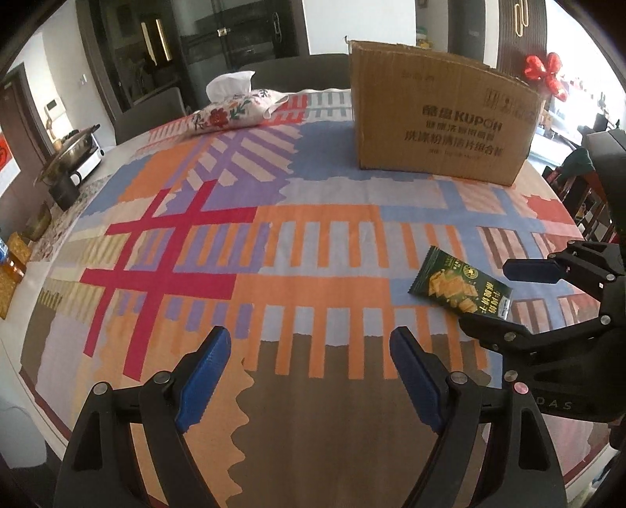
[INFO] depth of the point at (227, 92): 38.6 centimetres
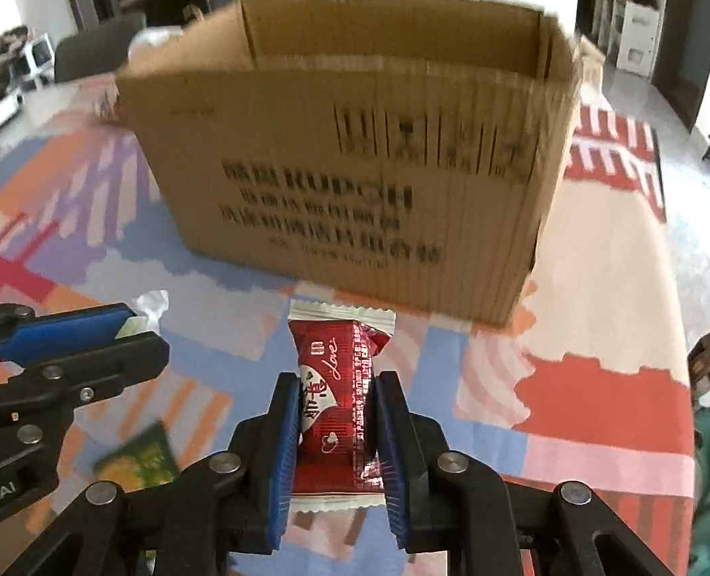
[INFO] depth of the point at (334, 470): 10.2 centimetres
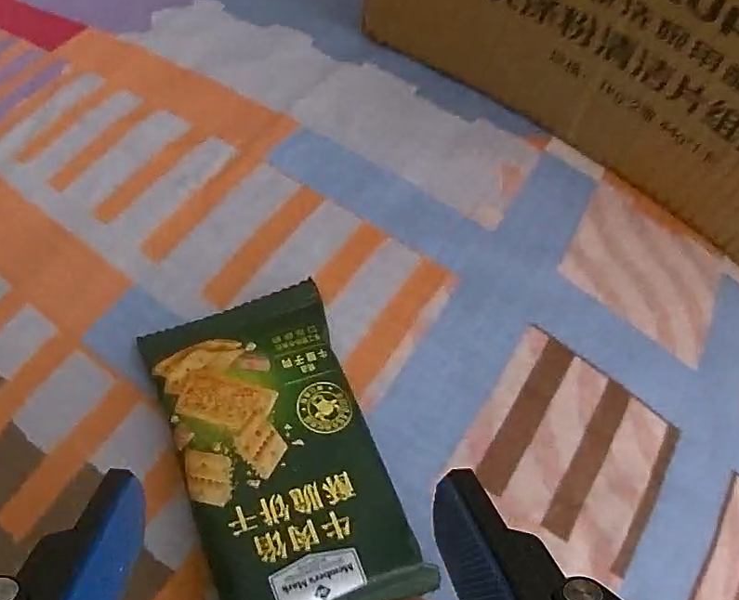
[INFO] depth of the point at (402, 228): 18.6 centimetres
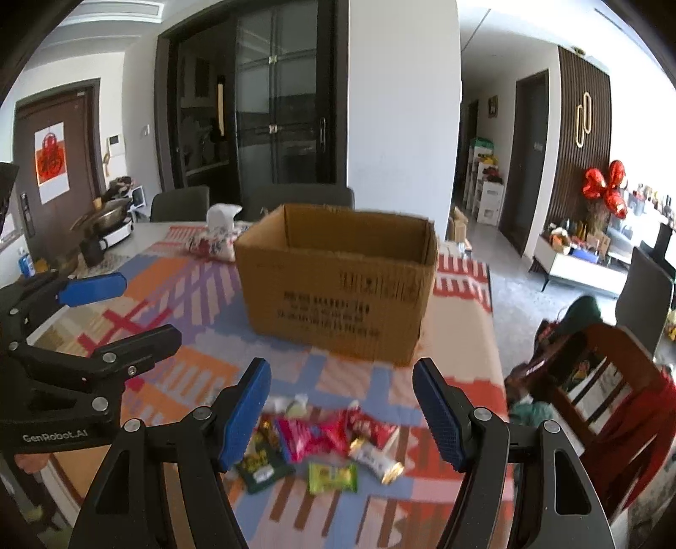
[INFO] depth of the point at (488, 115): 302.4 centimetres
